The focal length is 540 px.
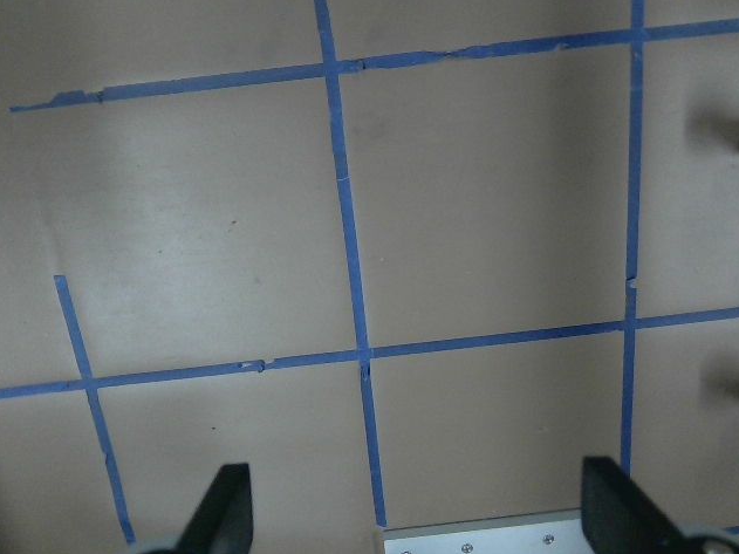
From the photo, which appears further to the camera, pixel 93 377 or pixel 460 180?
pixel 93 377

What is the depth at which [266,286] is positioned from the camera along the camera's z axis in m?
0.463

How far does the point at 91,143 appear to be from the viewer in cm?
42.7

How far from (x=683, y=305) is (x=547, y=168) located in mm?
177

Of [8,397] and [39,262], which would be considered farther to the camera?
[8,397]

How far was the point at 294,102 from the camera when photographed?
1.383 ft

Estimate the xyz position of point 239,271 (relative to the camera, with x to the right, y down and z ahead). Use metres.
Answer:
(-0.109, -0.005, 0.459)

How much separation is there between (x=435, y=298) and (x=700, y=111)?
0.258 m

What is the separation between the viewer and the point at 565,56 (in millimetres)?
416

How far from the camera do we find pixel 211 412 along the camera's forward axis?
495 mm

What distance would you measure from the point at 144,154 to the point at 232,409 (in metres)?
0.233

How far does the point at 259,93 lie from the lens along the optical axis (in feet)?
1.375

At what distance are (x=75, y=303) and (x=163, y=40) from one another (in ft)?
0.750

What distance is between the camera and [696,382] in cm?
49.6

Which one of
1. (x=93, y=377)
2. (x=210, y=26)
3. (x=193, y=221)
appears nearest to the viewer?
(x=210, y=26)

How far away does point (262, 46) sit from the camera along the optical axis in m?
0.410

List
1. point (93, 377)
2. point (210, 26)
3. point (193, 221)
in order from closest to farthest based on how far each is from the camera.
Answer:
point (210, 26) < point (193, 221) < point (93, 377)

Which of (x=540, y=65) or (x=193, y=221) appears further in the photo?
(x=193, y=221)

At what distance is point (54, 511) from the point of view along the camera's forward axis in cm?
52.2

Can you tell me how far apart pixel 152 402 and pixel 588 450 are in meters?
0.406

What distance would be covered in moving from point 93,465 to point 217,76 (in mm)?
370

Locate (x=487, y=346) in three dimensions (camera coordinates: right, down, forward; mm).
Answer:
(105, 61, 482)

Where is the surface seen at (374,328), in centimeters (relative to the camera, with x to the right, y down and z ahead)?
(0.4, 4.5, 47.5)
